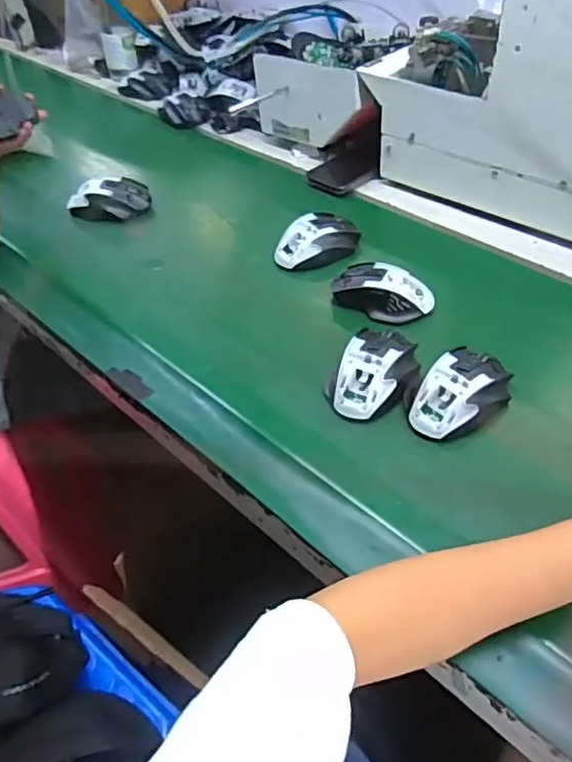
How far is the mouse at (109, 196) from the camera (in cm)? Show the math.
Edges: (67, 202), (152, 202)
Actual size ≈ 12.2 cm
Size in the image = 152 − 67 = 85 px
Focal length ≈ 590 px
Distance = focal length × actual size / size in the image = 590 × 12.2 / 85 = 84.7 cm
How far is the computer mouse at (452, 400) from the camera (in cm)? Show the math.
Edges: (409, 396), (510, 396)
Actual size ≈ 9.5 cm
Size in the image = 510 − 409 = 101 px
Distance = focal length × actual size / size in the image = 590 × 9.5 / 101 = 55.5 cm
